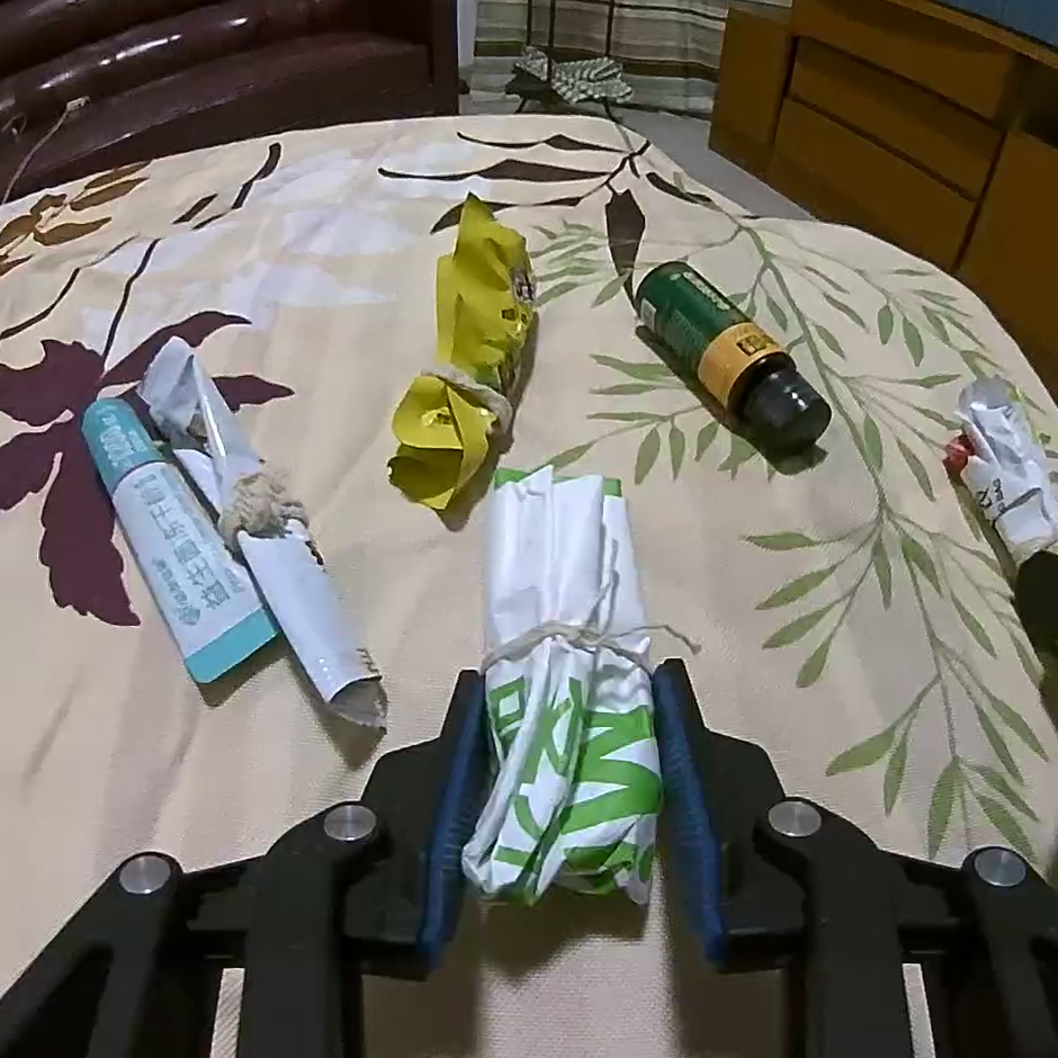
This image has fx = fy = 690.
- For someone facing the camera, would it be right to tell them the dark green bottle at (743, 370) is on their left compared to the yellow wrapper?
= yes
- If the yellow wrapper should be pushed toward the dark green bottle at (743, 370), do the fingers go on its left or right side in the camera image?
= left
